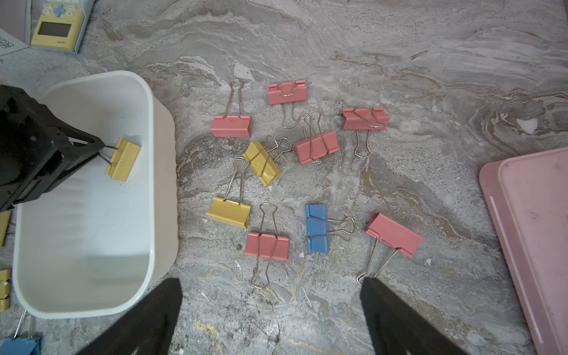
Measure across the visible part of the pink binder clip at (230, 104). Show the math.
Physical size ~ 7.9 cm
Opposite edges: (230, 82), (230, 137)
Size in pixels = 137 - 82 = 55 px
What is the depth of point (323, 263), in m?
0.24
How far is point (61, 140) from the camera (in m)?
0.19
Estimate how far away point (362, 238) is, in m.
0.24
